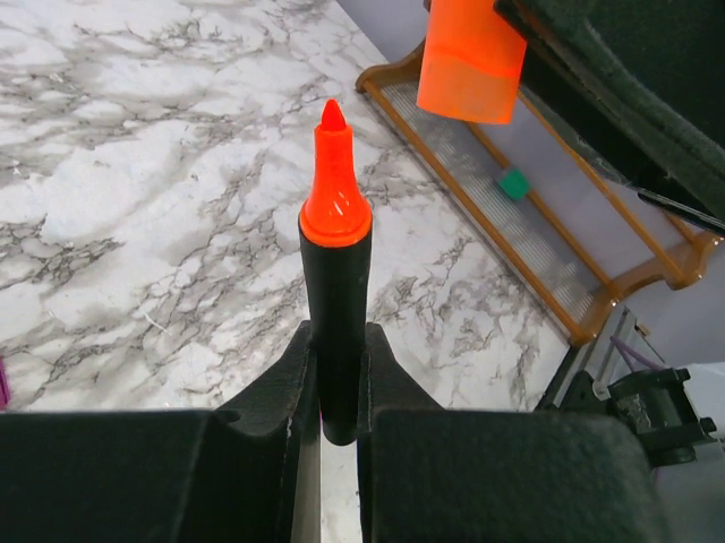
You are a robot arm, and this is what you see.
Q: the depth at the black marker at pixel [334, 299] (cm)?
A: Maybe 10.0 cm.
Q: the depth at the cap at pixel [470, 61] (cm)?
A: Maybe 7.8 cm.
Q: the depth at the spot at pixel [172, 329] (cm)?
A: Maybe 35.1 cm.
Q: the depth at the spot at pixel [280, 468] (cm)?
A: Maybe 5.2 cm.
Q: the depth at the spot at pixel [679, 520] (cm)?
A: Maybe 54.9 cm.
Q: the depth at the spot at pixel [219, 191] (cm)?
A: Maybe 44.1 cm.
